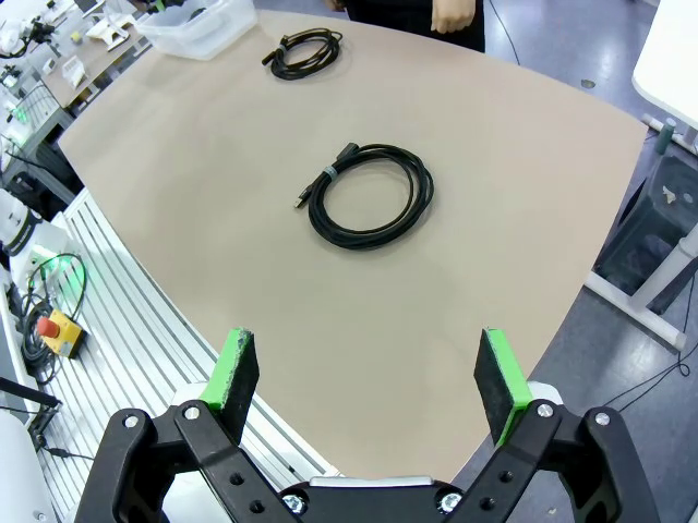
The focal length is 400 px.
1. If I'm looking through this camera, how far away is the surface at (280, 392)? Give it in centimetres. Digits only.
39.9
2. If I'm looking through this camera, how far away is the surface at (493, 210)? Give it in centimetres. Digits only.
43.1
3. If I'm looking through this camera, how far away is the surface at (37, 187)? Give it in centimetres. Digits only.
194.8
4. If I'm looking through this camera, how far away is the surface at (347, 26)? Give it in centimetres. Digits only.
68.1
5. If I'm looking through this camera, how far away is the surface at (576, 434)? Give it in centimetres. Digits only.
8.8
